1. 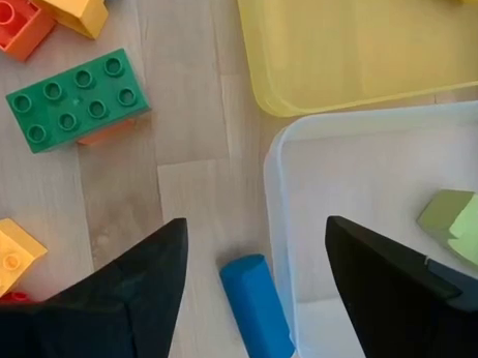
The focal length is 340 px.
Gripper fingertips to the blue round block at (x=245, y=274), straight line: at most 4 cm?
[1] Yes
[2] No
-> 2
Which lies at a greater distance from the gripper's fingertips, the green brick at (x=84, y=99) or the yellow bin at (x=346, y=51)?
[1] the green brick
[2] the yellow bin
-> 2
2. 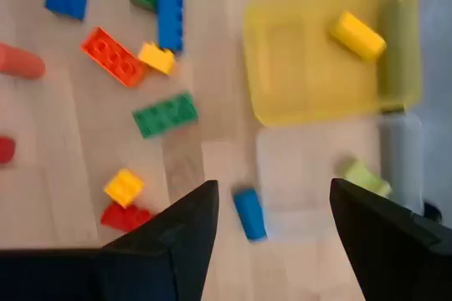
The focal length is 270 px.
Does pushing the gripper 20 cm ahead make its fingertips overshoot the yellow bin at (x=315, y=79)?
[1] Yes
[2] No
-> 2
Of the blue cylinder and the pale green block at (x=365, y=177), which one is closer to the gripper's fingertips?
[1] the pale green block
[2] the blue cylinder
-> 2
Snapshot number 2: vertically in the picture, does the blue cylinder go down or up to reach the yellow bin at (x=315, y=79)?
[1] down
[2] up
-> 2
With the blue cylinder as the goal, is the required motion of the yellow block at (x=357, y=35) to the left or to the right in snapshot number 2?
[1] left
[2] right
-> 1
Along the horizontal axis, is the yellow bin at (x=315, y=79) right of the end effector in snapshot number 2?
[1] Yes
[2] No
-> 1
